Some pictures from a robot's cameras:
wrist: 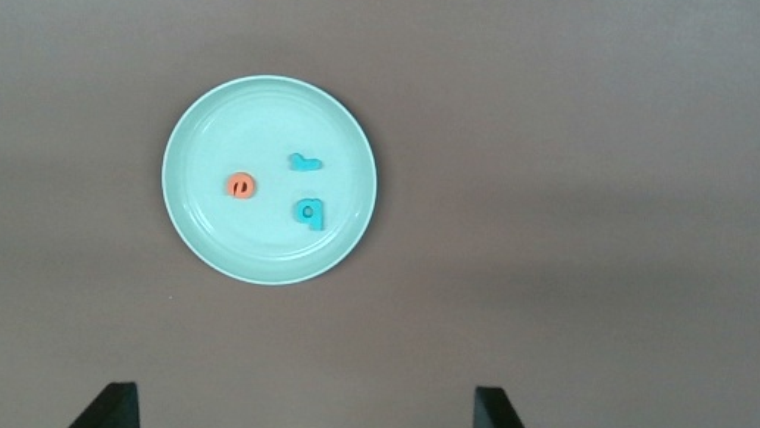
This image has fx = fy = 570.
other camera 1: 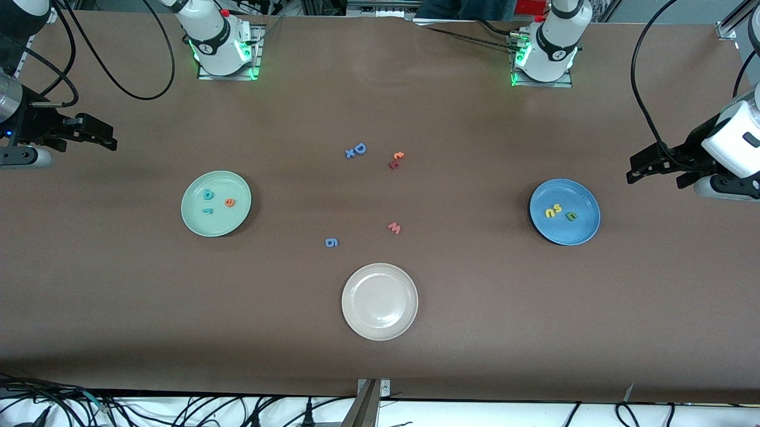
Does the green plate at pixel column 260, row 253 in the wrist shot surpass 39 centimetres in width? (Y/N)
N.
